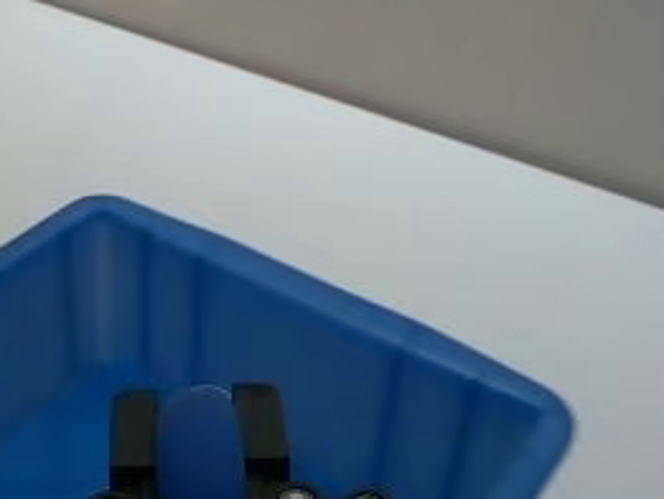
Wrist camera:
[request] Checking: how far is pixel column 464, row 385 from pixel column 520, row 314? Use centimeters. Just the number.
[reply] 14.8
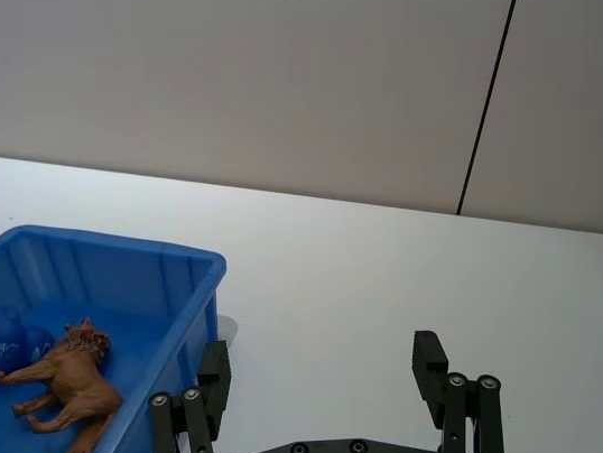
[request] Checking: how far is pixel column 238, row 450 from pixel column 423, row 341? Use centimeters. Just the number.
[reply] 18.1
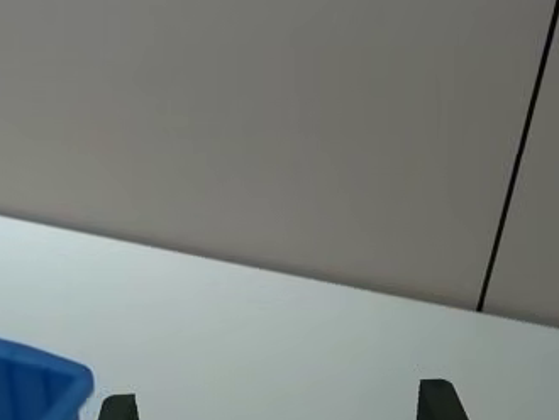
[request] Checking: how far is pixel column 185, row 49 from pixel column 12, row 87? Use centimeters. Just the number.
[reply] 17.0
